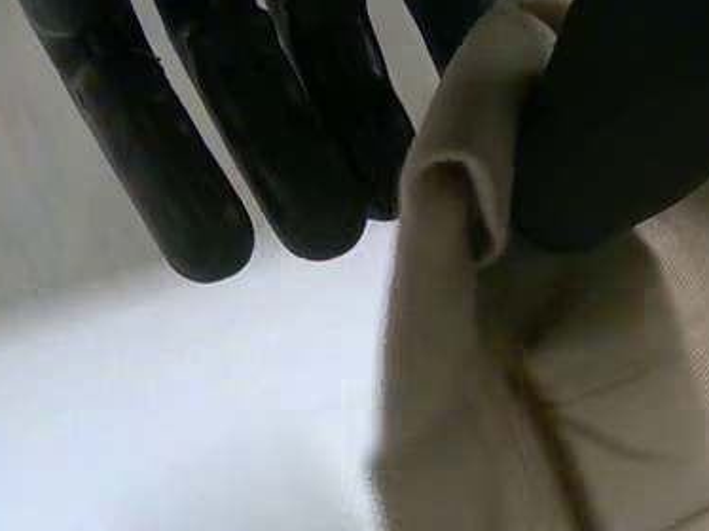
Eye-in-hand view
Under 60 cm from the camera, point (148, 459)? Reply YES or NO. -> YES
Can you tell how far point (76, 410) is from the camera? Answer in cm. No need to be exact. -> Point (76, 410) sits about 53 cm away.
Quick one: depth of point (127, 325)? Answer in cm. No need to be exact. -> 64 cm, roughly.
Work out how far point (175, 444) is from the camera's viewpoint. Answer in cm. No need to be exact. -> Maybe 47 cm.
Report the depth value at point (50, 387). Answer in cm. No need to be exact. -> Depth: 57 cm.
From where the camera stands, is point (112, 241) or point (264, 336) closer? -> Point (264, 336), by the look of it.
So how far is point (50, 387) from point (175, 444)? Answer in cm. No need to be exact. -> It comes to 15 cm.
